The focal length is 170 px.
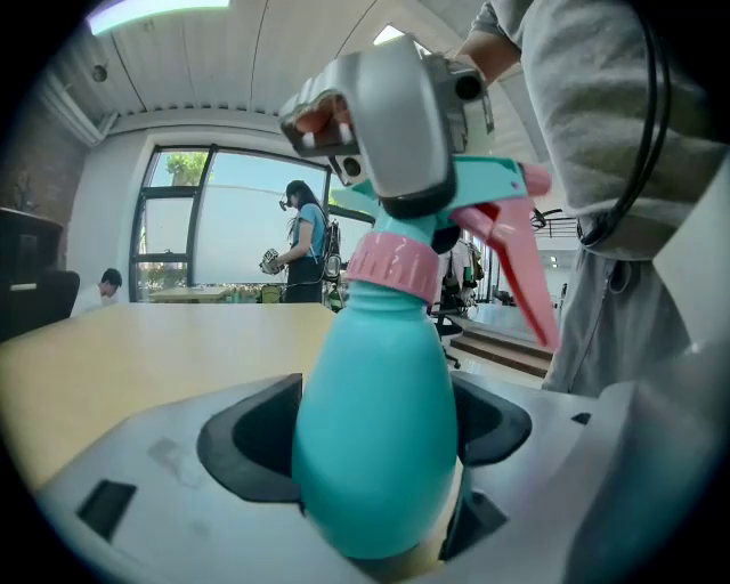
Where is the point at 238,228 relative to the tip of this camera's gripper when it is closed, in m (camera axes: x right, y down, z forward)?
(-1.719, -0.890, 1.803)

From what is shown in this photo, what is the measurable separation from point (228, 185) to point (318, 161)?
4.388 feet

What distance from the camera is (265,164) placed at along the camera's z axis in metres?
1.934

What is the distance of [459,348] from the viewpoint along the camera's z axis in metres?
2.189

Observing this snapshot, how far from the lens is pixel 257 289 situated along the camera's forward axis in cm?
208.6

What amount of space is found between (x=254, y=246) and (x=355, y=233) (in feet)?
4.997

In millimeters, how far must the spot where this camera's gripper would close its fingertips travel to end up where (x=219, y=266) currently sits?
2610

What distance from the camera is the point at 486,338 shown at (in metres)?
2.155

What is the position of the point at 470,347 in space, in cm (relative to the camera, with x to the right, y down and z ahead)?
(138.7, 75.6, 206.2)

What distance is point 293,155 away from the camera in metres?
2.000

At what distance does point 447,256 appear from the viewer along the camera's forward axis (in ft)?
10.785

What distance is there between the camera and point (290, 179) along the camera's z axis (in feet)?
7.057

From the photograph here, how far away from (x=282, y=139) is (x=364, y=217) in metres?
1.673

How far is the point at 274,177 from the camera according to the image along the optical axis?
80.09 inches

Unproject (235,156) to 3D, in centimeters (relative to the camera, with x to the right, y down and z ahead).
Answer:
(-185.0, -189.3, 169.0)

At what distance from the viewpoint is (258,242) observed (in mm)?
2066

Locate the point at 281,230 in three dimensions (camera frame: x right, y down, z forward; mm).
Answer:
(-1208, -848, 2197)

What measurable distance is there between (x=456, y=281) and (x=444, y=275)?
278 millimetres

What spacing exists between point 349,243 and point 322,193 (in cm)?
89.6

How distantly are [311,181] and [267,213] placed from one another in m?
0.834
